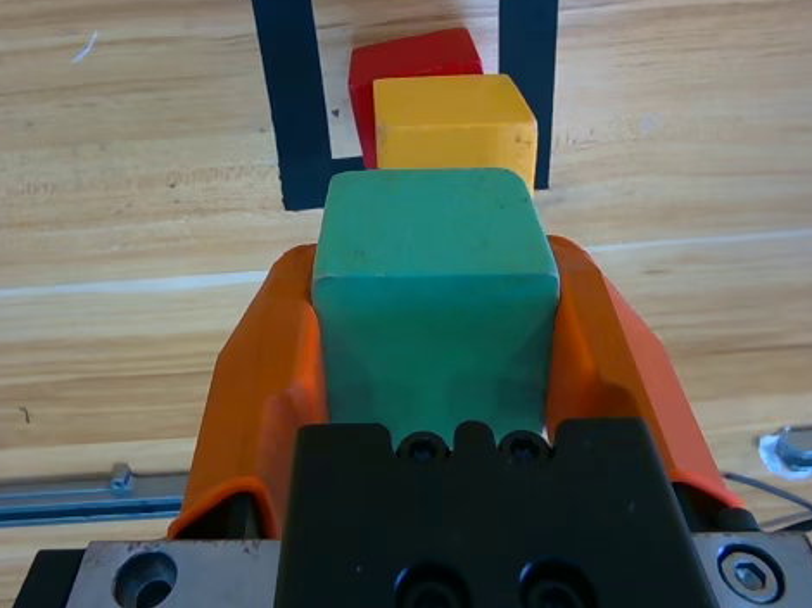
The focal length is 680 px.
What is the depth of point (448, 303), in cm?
11.4
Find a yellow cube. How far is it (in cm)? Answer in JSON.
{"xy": [453, 126], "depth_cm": 15.9}
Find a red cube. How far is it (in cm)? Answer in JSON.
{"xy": [405, 64], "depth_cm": 21.3}
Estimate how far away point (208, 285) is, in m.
0.281
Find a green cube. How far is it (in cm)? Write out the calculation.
Location: (432, 296)
Edges: (315, 306), (555, 306)
Apparent size = 555 - 315 = 240 px
Real size ≈ 4.0 cm
Distance from the camera = focal length * real size / apparent size = 680 * 4.0 / 240 = 11.3 cm
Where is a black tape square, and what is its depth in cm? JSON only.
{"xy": [280, 68], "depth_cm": 23.7}
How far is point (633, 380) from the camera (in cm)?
9.7
